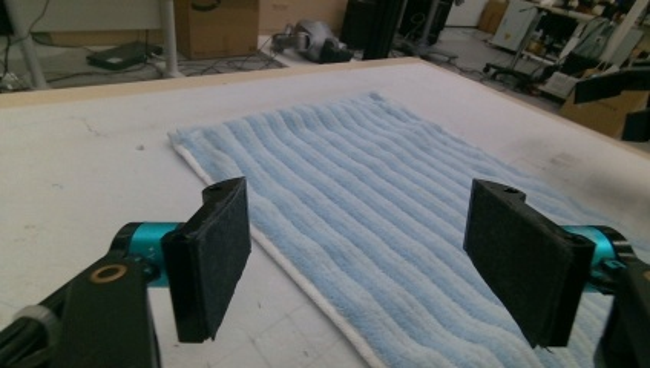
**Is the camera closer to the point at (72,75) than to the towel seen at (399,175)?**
No

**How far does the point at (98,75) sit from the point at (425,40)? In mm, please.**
2728 mm

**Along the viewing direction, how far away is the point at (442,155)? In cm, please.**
32.9 cm

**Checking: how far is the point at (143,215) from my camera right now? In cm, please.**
19.5 cm

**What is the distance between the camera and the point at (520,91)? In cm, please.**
298.8 cm

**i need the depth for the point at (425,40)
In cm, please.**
320.0 cm

